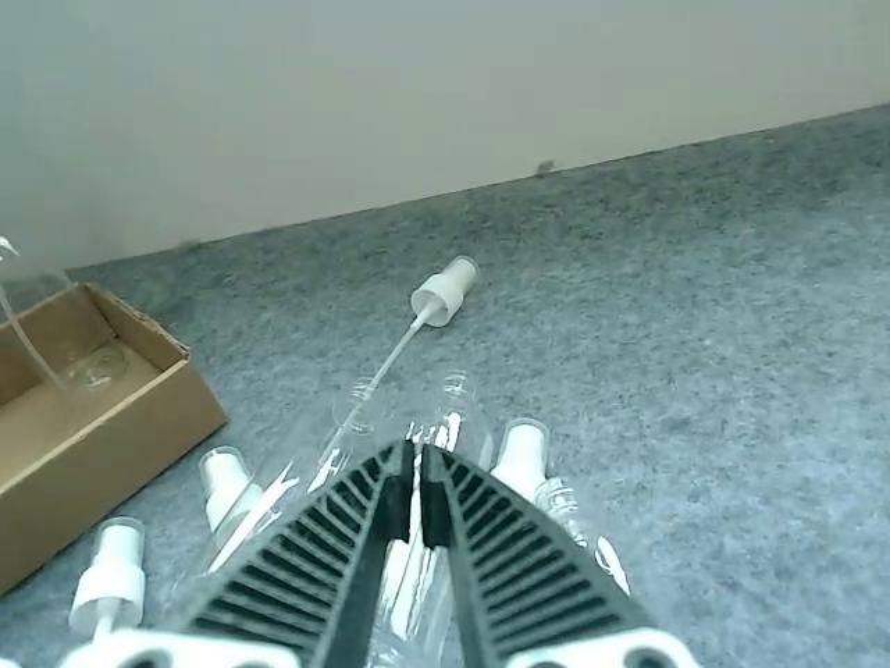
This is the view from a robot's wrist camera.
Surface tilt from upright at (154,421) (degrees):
4°
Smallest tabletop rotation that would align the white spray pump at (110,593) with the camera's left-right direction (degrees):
81°
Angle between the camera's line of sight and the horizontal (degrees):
38°
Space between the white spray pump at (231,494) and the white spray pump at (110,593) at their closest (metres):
0.028 m
